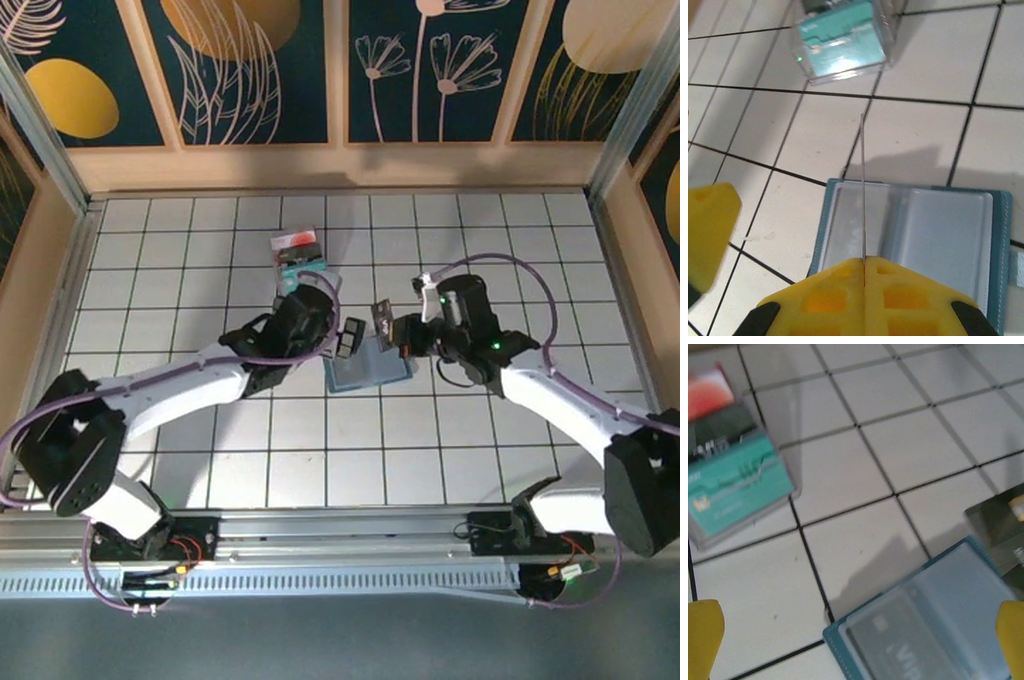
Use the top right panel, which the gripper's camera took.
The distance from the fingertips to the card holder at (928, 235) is 12.8 cm.
